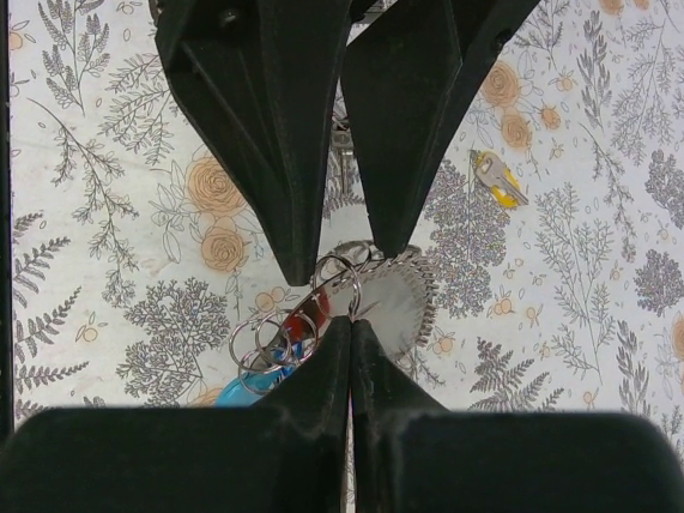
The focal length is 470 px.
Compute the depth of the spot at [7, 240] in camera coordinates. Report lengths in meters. 0.262
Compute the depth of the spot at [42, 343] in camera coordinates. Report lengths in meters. 0.262
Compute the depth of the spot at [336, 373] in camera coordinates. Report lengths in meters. 0.096
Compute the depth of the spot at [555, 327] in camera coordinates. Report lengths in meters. 0.369
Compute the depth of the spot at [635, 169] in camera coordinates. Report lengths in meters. 0.413
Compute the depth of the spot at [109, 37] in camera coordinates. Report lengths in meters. 0.290
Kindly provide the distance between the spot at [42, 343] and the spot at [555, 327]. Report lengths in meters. 0.354
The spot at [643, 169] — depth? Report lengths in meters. 0.416
